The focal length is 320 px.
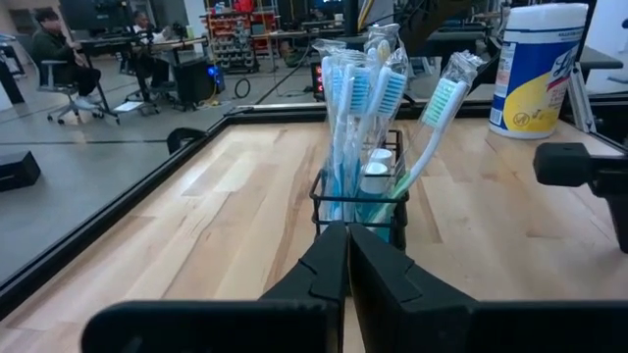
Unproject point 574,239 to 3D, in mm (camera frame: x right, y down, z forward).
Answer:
(296, 69, 361)

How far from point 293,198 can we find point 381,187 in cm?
21.6

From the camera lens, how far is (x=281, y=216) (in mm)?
441

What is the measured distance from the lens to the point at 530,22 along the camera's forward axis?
0.532 m

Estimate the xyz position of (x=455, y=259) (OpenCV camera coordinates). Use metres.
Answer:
(0.154, 0.088, 0.350)

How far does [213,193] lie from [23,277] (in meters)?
0.241

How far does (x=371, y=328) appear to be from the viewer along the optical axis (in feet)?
0.248

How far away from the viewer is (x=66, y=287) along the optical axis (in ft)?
1.140

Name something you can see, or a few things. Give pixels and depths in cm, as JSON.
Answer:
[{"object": "white wipes tub", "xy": [537, 67], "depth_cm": 55.0}]

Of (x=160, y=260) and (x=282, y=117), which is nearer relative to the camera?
(x=160, y=260)

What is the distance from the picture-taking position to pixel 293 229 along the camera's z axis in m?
0.413

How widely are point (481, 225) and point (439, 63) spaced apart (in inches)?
34.17

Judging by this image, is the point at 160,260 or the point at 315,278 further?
the point at 160,260

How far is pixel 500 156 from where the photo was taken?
551 mm

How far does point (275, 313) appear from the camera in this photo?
0.114 ft

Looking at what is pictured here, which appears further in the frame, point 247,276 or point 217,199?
point 217,199

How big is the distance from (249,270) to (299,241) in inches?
2.72

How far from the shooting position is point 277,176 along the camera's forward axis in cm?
54.3
